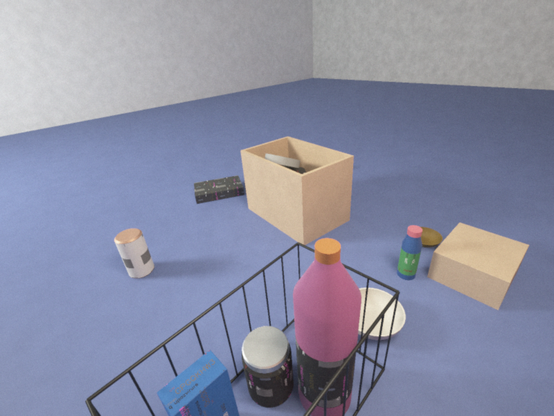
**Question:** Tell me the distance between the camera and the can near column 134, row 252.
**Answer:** Estimated at 73.4 cm.

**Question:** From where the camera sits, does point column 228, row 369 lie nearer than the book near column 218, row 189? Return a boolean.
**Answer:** true

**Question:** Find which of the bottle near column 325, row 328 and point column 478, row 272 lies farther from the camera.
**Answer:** Farther: point column 478, row 272

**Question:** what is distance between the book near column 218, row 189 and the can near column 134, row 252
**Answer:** I get 46.2 cm.

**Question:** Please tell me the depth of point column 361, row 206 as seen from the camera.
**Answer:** The depth is 101.8 cm.

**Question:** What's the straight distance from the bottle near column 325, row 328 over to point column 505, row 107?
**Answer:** The distance is about 244.0 cm.

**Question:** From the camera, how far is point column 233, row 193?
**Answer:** 114.1 cm or so.

